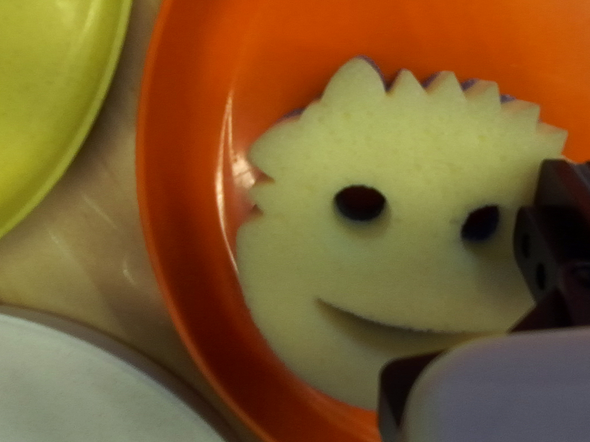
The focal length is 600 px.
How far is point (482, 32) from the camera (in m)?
0.187
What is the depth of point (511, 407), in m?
0.070
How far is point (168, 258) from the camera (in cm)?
19.2
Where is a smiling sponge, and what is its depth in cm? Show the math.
Position in the image: (378, 270)
Opposite edges: (355, 404), (419, 83)
Size in the image = sqrt((419 - 355)**2 + (404 - 83)**2) = 327 px
Actual size ~ 9.8 cm
Depth = focal length * actual size / size in the image = 600 * 9.8 / 327 = 18.0 cm
